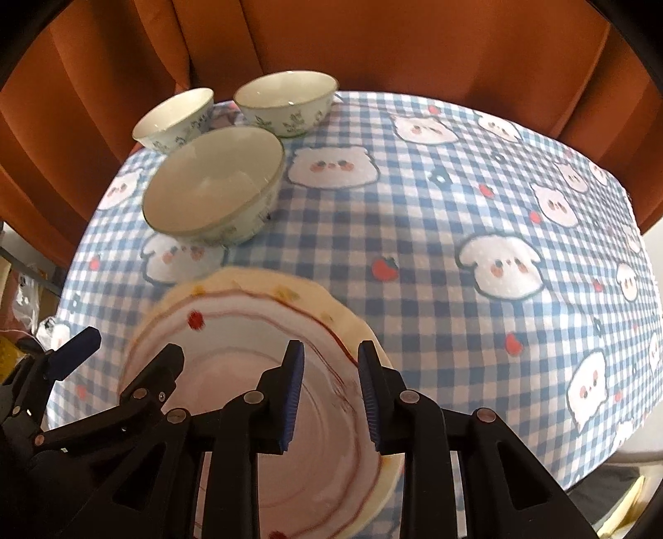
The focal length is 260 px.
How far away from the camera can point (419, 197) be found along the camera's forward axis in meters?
0.25

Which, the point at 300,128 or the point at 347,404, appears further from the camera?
the point at 300,128

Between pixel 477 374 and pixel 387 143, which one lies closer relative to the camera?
pixel 477 374

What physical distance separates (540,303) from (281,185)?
30.5 centimetres

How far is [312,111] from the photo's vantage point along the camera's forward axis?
0.23 m

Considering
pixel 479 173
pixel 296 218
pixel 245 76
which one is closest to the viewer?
pixel 296 218

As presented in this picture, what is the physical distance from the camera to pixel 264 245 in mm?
228

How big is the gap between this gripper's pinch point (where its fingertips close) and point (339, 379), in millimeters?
18

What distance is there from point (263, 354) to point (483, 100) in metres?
0.53

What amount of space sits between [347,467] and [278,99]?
39.6 cm

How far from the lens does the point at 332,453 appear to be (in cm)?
12.7

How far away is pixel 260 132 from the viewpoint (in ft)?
0.63

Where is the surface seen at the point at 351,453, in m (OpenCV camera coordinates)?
(0.012, 0.094, 0.120)

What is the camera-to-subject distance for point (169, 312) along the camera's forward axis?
152 mm

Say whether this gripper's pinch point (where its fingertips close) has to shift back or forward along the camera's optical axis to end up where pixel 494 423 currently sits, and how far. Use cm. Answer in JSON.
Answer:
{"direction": "back", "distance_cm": 7.3}

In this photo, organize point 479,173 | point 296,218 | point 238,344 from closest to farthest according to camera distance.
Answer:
1. point 238,344
2. point 296,218
3. point 479,173

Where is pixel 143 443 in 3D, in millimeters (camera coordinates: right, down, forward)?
(-55, 47, 49)

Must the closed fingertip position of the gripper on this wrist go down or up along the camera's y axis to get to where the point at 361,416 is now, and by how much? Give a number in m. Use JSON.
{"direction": "down", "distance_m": 0.035}

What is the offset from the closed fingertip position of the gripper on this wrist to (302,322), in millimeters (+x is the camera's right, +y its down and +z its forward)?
(-17, -15, 18)

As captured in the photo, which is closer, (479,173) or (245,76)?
(479,173)

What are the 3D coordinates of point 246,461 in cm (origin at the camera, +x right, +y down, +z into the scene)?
(-2.1, 4.5, 5.1)

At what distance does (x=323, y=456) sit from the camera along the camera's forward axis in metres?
0.13

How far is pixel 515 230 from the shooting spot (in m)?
0.23

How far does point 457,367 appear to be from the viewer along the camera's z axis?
0.18 m

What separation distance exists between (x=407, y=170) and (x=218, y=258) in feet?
0.74

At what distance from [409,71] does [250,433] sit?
19.23 inches

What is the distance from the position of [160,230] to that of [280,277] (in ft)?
0.31
